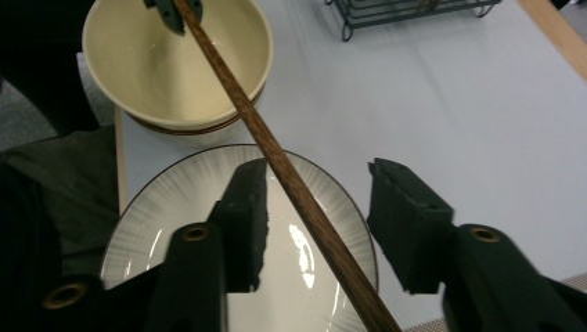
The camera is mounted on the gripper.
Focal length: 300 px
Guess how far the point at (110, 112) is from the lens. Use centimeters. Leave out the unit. 104.1
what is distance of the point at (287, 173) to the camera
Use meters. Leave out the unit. 0.089
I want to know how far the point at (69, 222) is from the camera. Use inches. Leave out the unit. 12.4
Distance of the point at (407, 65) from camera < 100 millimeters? nope
